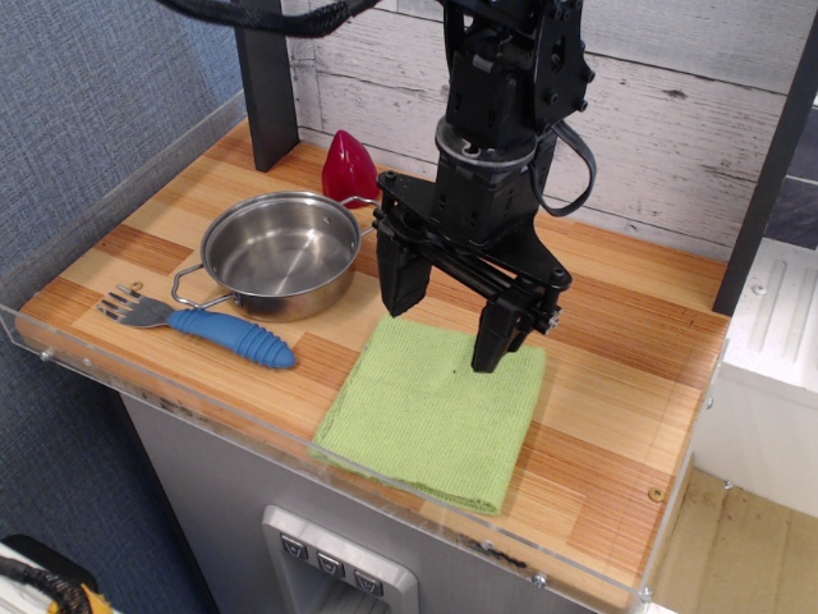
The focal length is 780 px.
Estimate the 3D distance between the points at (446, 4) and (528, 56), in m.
0.035
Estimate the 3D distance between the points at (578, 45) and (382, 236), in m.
0.124
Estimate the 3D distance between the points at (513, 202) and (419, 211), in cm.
4.2
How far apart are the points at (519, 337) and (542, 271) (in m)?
0.053
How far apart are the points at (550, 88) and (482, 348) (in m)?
0.120
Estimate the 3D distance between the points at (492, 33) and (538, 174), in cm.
6.4
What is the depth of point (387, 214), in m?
0.366
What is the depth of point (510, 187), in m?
0.315
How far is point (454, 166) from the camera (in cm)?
31.1
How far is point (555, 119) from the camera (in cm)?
29.5
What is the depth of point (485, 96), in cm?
28.4
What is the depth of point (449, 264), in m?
0.350
